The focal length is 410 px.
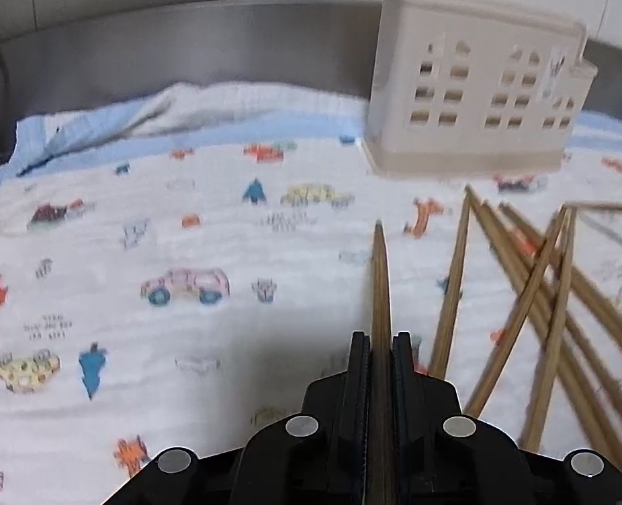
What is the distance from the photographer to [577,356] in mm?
197

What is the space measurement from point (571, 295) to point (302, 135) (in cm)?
25.2

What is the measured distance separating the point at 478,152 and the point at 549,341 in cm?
17.3

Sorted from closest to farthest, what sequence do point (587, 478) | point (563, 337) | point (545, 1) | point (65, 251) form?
1. point (587, 478)
2. point (563, 337)
3. point (65, 251)
4. point (545, 1)

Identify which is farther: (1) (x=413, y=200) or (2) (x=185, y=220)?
(1) (x=413, y=200)

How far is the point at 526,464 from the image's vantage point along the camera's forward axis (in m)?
0.06

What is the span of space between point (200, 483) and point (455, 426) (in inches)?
2.09

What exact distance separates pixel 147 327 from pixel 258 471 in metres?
0.16

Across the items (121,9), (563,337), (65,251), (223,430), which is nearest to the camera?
(223,430)

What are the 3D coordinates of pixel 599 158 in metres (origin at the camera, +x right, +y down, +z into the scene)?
(0.314, -0.105, 0.368)

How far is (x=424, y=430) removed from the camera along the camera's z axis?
7.9cm

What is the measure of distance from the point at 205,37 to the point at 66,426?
1.057ft

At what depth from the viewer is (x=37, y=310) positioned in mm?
213

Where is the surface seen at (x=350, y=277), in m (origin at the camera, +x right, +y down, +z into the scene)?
(0.023, 0.015, 0.240)

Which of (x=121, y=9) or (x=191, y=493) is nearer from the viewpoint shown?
(x=191, y=493)

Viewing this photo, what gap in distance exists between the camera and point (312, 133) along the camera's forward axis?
1.173 feet

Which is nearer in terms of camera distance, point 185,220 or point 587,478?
point 587,478

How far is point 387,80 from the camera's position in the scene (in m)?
0.27

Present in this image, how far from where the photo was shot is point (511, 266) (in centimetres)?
24.3

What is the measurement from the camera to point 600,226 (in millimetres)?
280

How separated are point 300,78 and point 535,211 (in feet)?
0.81

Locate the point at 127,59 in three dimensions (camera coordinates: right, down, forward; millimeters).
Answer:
(-178, -175, 331)

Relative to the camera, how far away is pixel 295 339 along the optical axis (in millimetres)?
209
